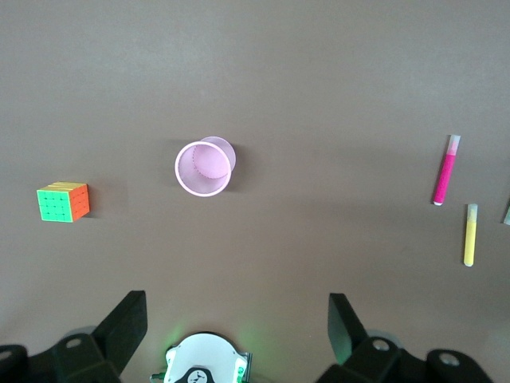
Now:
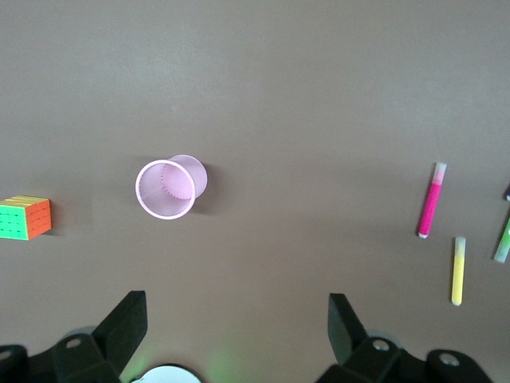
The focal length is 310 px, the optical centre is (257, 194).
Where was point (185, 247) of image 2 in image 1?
[216, 224]
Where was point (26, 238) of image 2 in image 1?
[71, 220]
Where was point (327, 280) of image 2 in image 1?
[349, 248]
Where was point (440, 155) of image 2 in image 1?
[454, 127]
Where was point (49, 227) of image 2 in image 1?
[87, 210]
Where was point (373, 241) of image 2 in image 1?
[391, 210]
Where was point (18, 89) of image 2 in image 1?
[54, 80]
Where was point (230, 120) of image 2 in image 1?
[256, 102]
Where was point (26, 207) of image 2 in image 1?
[69, 192]
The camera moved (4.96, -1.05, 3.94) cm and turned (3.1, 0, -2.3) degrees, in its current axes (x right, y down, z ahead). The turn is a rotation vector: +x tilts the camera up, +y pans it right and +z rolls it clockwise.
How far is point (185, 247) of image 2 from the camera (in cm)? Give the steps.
In image 1: (216, 224)
Lens distortion: small
Without the rotation = (216, 224) rotated by (-3.1, 0, 2.3) degrees = (214, 239)
Parallax in x = 214 - 185 = 29 px
Pixels from centre = 214 - 257 = -43 px
Depth = (focal length * move right - pixels from centre * move ahead) / parallax = (310 * 4.96 - (-43) * 3.94) / 29 = (1537.6 - (-169.42)) / 29 = 1707.02 / 29 = 58.9 cm
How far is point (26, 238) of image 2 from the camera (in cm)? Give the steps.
In image 1: (71, 220)
Lens distortion: small
Without the rotation = (71, 220) rotated by (-3.1, 0, 2.3) degrees = (69, 229)
Parallax in x = 69 - 26 = 43 px
Pixels from centre = 69 - 257 = -188 px
Depth = (focal length * move right - pixels from centre * move ahead) / parallax = (310 * 4.96 - (-188) * 3.94) / 43 = (1537.6 - (-740.72)) / 43 = 2278.32 / 43 = 53.0 cm
